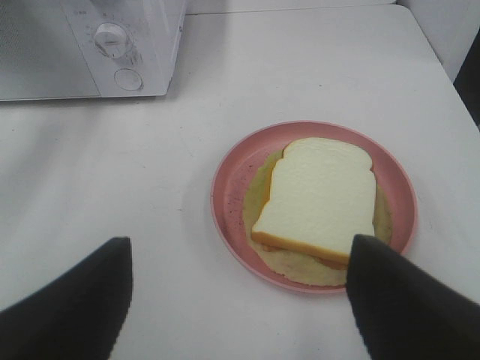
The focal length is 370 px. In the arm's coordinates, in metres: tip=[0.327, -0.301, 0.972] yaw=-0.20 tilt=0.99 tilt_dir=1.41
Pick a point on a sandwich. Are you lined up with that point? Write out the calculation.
Sandwich: at (322, 196)
Going straight down, the gripper lands: below the picture
Gap right in the picture ≈ 0.071 m
Gap up in the picture ≈ 0.138 m
Picture right, in the arm's axes = (cos(yaw), sin(yaw)) = (cos(-0.20), sin(-0.20)) = (0.980, -0.199)
Picture up, in the arm's axes = (-sin(yaw), cos(yaw)) = (0.199, 0.980)
Move = gap right × picture right + gap up × picture up = 0.071 × (0.980, -0.199) + 0.138 × (0.199, 0.980) = (0.097, 0.121) m
Target = tip + move = (0.327, -0.301) + (0.097, 0.121) = (0.424, -0.180) m
Length of the move = √(0.097² + 0.121²) = 0.155 m
Lined up (within 0.02 m)? 0.155 ≥ 0.02, so no
